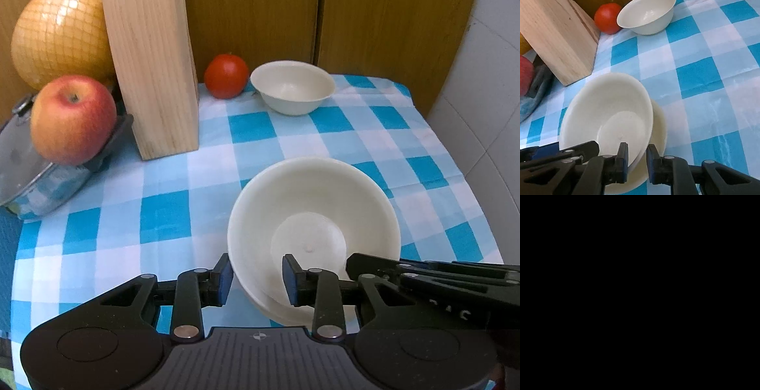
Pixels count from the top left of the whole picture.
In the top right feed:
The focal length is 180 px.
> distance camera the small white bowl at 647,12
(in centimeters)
34.6 cm
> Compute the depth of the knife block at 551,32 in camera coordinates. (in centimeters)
27.9 cm
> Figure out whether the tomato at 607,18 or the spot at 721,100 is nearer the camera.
the spot at 721,100
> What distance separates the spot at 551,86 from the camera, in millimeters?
399 mm
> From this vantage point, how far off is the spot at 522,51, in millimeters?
328 mm
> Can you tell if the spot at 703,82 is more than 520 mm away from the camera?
no
